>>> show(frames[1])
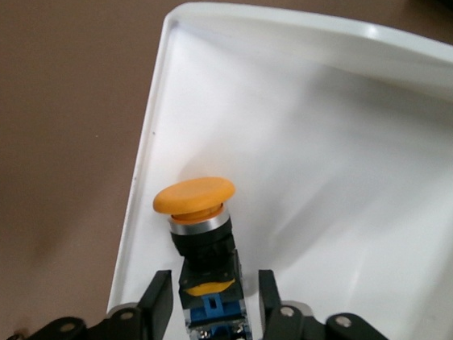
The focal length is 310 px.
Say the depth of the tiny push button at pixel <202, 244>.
about 14.9cm

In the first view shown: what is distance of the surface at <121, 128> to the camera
about 37.3cm

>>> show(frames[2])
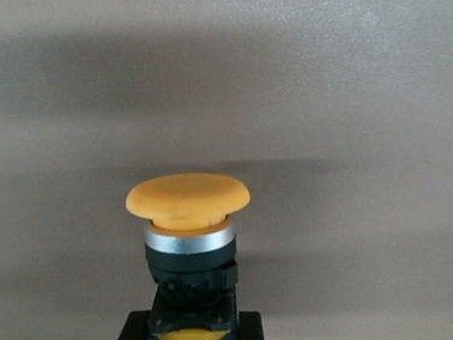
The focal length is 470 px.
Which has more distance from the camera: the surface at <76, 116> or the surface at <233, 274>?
the surface at <76, 116>

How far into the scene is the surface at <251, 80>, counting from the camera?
about 17.0cm

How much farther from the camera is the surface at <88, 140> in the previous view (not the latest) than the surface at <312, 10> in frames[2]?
21.3cm

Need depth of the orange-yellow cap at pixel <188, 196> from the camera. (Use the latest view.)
about 14.4cm

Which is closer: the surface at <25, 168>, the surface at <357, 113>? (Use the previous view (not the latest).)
the surface at <357, 113>

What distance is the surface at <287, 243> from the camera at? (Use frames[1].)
about 18.9cm

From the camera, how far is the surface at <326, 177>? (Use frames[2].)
about 17.9cm

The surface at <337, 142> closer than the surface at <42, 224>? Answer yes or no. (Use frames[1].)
yes

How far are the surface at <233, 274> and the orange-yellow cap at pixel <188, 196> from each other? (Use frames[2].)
about 2.9cm

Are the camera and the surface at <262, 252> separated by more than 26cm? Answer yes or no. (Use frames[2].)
no

